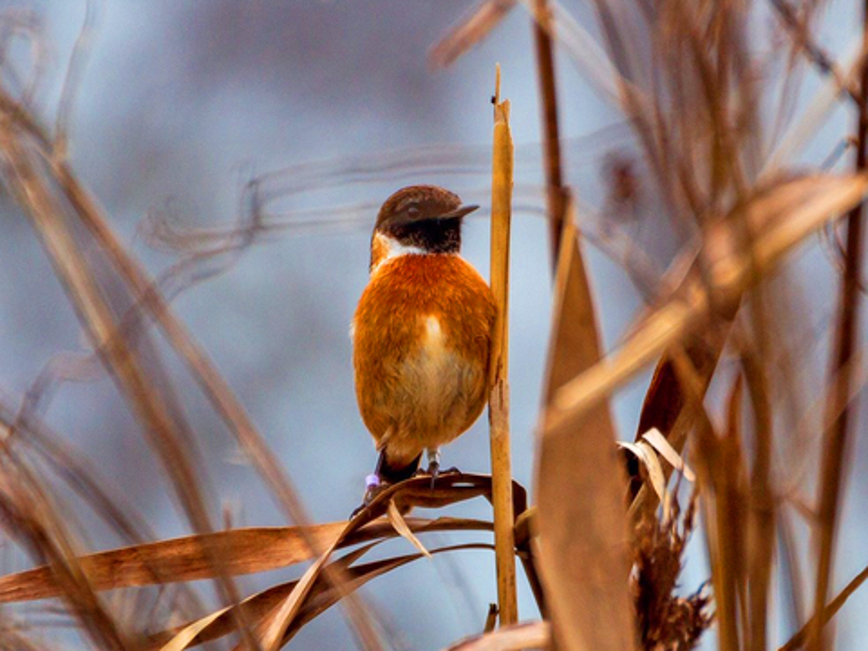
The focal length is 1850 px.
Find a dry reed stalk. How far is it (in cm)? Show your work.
Location: (500, 358)
Endpoints: (500, 71), (505, 624)
Size in pixels = √((505 − 500)² + (624 − 71)²) = 553 px
Physical size ≈ 18.5 cm
Depth = focal length × physical size ÷ size in pixels = 1850 × 18.5 ÷ 553 = 61.9 cm
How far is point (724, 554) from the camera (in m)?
0.498
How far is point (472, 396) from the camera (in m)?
0.871
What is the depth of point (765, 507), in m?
0.494
